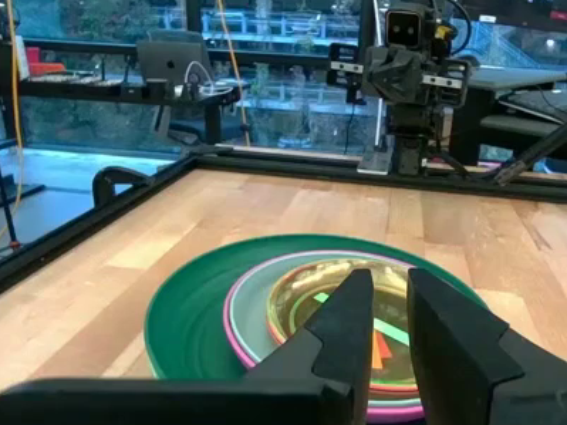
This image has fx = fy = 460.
Camera distance of the spot at (39, 78), in metres? No need to be exact.
2.2
Work out how far the spot at (240, 23) is from the camera's viewpoint. (Unit: metres) No need to be exact.
3.4
If you measured from the camera, would the spot at (107, 130) or the spot at (43, 310) be closer?
spot at (43, 310)
Along the camera's viewing axis, how much farther is the spot at (527, 31) than the spot at (222, 250), in metres? No need to be exact.
0.7
Checking: how far is the spot at (228, 24) from my camera right now, in metres? No need to be exact.
3.5
I'd like to know the distance between the spot at (222, 250) and the spot at (527, 31). (Unit: metres) No need to be exact.
1.1
I'm wondering how far the spot at (107, 130) is from the spot at (39, 78). (Unit: metres) No need to be exact.
1.6
how far away is the spot at (228, 24) from the spot at (240, 23)
(Unit: metres) No need to be exact.
0.1
